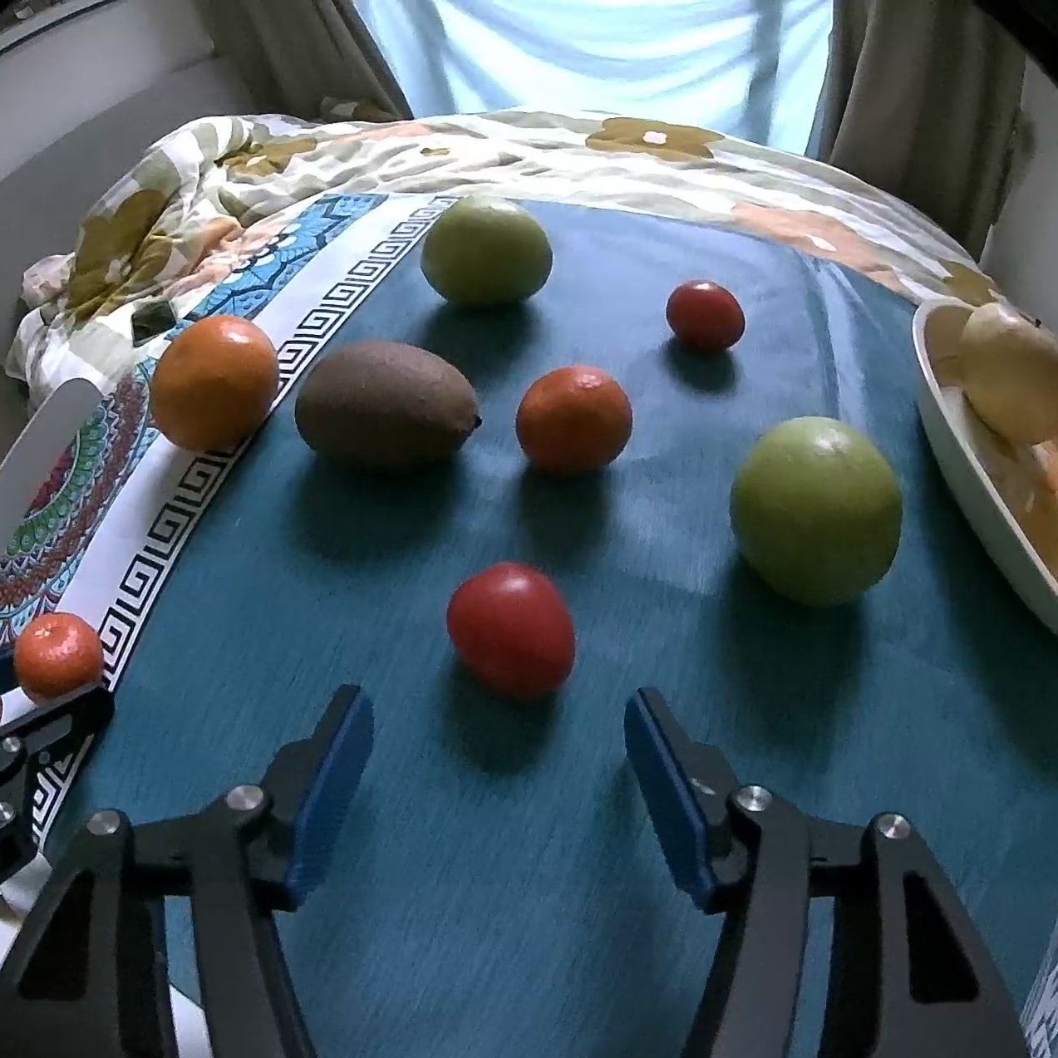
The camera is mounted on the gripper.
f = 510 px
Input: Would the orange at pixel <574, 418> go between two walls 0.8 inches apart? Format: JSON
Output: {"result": false}
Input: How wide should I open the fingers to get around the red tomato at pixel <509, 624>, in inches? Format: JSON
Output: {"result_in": 1.1}
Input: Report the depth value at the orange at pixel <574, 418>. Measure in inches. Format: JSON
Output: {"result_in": 5.6}
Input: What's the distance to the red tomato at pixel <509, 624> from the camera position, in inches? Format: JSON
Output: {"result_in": 4.7}
